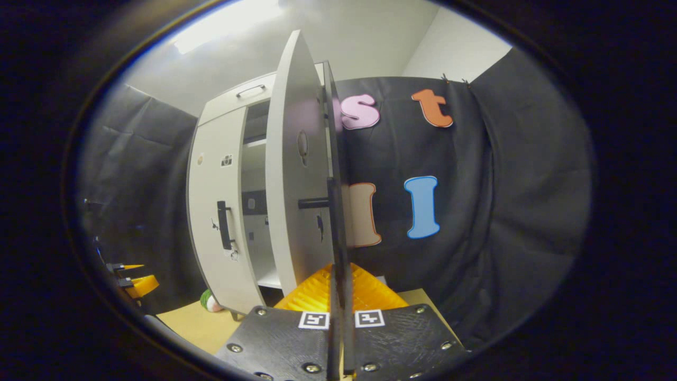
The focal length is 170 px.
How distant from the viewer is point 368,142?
0.373 metres

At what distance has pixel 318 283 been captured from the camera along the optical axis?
10.2 centimetres

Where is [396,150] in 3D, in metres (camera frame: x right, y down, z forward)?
(0.135, -0.117, 0.370)

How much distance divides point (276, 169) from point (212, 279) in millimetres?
388

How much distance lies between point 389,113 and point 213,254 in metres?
0.560

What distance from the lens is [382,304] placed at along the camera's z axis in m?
0.076

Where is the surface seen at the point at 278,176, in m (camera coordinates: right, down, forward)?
(-0.044, -0.015, 0.118)

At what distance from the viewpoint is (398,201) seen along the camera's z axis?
36.5cm

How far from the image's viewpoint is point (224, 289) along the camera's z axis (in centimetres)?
26.5

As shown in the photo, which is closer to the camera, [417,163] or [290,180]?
[290,180]

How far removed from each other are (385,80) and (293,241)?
0.537 metres

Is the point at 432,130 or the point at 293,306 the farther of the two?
the point at 432,130

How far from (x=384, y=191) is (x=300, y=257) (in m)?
0.280

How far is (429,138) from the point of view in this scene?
0.372 metres

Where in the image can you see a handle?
(251, 90)

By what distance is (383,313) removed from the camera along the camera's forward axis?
2.43 inches

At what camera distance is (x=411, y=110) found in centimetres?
37.7

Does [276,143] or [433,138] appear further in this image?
[433,138]
